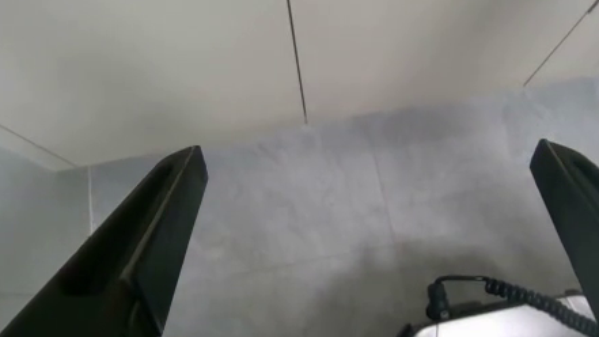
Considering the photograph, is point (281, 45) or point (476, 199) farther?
point (476, 199)

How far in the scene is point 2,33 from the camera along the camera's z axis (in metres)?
0.449

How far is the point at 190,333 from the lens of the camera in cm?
80.5

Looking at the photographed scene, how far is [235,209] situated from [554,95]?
716 millimetres

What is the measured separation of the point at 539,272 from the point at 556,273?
32mm

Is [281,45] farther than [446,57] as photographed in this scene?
No

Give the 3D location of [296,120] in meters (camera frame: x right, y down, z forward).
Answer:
(-0.004, -0.085, 0.783)

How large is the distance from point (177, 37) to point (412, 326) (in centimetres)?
58.2

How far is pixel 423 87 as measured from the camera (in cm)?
75.7

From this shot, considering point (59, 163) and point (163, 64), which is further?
point (59, 163)

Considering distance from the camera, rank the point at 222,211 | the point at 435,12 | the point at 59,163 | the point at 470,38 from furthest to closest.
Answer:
the point at 222,211 > the point at 59,163 > the point at 470,38 > the point at 435,12

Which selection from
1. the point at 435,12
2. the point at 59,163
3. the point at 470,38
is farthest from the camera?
the point at 59,163

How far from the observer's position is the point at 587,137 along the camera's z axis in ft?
2.880

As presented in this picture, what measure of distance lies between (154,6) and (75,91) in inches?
7.46

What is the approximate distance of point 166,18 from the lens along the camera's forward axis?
0.472 meters

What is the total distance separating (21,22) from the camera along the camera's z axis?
440 mm

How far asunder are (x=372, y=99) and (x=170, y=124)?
33.9 centimetres

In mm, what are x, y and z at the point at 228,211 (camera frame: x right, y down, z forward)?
(-136, 83, 863)

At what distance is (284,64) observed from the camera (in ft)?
1.980

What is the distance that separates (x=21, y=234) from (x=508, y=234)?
841 mm

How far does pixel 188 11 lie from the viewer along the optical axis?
469 mm

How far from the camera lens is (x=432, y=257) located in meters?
0.816

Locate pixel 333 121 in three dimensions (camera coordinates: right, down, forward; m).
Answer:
(0.070, -0.096, 0.904)
